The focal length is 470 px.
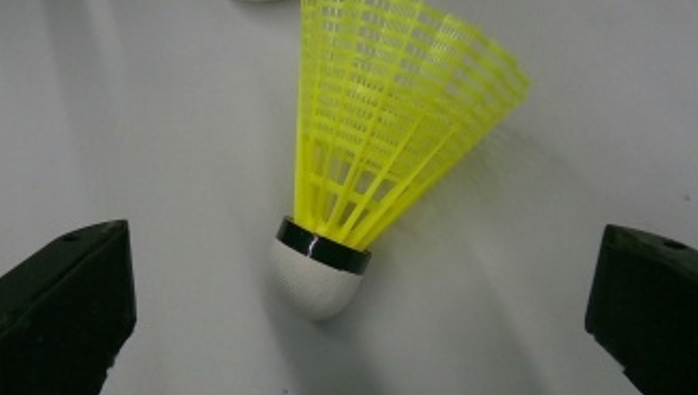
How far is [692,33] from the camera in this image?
0.513 feet

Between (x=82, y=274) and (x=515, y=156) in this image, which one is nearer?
(x=82, y=274)

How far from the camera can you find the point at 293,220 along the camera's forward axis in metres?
0.122

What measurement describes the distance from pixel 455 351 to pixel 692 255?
0.068m

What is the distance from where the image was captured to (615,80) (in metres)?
0.154

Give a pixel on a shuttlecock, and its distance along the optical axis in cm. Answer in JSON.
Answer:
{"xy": [363, 178], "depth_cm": 11.7}

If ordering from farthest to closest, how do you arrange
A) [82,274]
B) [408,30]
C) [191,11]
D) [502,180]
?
[191,11]
[502,180]
[408,30]
[82,274]

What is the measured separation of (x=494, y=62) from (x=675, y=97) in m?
0.081

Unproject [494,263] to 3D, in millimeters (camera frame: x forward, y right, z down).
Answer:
(137, 42, 19)

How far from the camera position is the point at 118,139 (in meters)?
0.169

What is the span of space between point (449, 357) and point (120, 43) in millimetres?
173

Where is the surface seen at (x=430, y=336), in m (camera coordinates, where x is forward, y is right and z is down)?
(0.132, 0.023, 0.039)

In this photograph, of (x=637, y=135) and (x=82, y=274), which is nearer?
(x=82, y=274)

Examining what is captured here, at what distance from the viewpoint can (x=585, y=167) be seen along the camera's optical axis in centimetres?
14.5

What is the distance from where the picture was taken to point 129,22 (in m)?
0.190

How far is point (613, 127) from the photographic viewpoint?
0.486 ft

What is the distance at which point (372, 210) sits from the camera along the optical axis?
0.118 meters

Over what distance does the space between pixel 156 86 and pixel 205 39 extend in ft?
0.089
